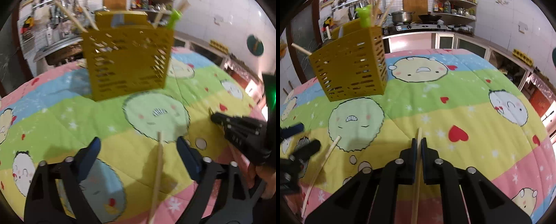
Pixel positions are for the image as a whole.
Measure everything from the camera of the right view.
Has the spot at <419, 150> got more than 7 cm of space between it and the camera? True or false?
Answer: true
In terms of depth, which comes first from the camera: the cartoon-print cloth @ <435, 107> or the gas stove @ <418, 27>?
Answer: cartoon-print cloth
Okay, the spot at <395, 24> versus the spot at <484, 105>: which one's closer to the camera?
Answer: spot at <484, 105>
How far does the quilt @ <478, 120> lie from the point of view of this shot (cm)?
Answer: 14.0
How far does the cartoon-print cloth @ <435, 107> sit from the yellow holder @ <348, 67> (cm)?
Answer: 16.7
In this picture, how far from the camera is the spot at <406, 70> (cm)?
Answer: 24.4
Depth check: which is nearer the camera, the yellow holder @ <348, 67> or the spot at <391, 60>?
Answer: yellow holder @ <348, 67>
